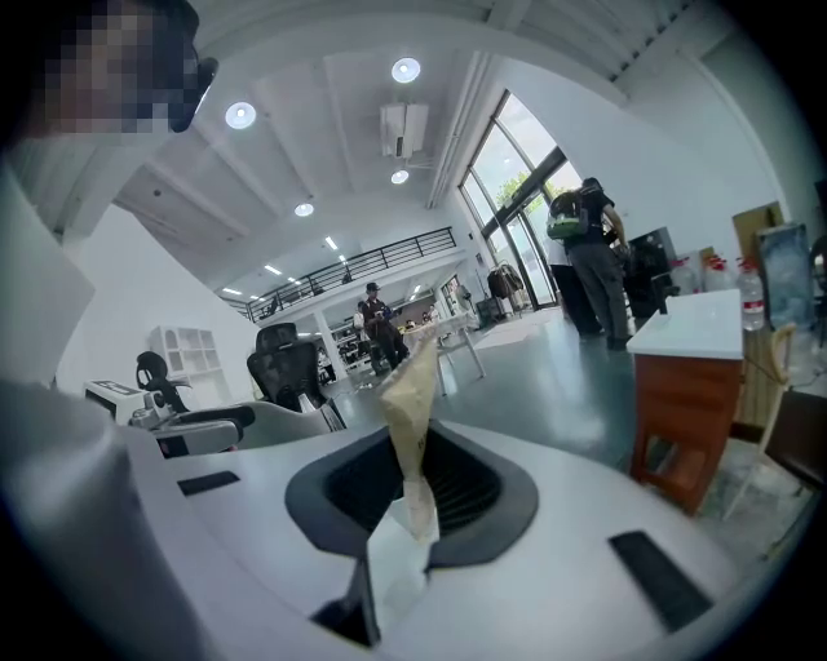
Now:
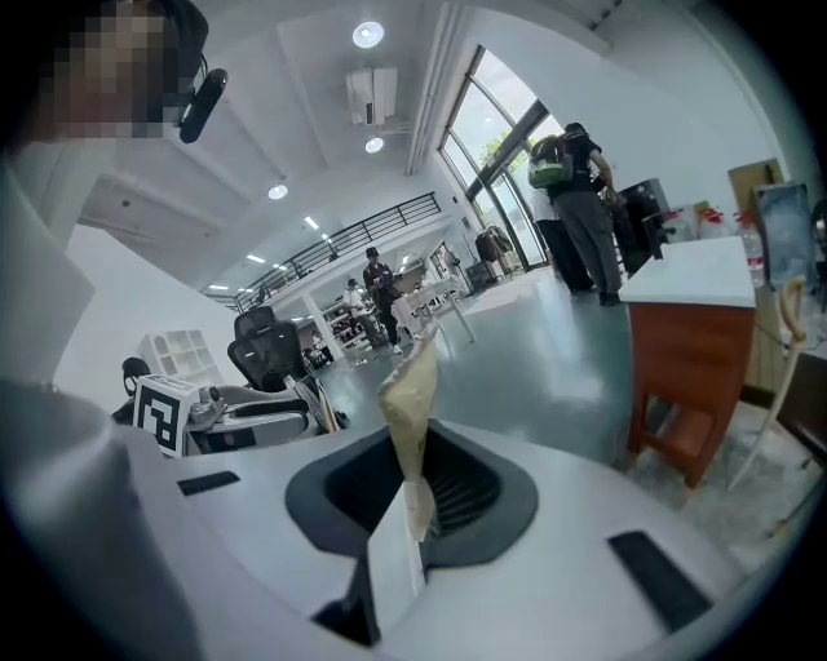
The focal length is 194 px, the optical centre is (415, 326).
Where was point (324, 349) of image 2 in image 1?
[329, 367]
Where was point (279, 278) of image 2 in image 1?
[294, 292]
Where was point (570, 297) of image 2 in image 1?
[578, 339]
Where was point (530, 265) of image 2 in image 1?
[539, 304]
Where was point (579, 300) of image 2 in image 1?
[587, 342]
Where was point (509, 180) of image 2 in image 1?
[525, 221]
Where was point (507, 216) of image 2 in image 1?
[520, 255]
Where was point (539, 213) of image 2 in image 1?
[553, 259]
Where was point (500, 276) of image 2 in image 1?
[509, 313]
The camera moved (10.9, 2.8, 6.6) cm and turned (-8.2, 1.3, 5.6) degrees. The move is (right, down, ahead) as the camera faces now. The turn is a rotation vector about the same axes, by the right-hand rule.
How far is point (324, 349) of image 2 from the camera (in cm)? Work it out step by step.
Match in image 1: (329, 367)
Lens distortion: small
With the camera's turn undone = (329, 367) rotated by (8.2, -1.3, -5.6) degrees = (329, 347)
Parallax in x = 329 - 324 = 5 px, too small to triangulate
Estimated depth: about 624.5 cm
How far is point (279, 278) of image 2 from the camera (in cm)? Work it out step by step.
Match in image 1: (294, 292)
Lens distortion: too large to triangulate
Estimated depth: about 569.9 cm
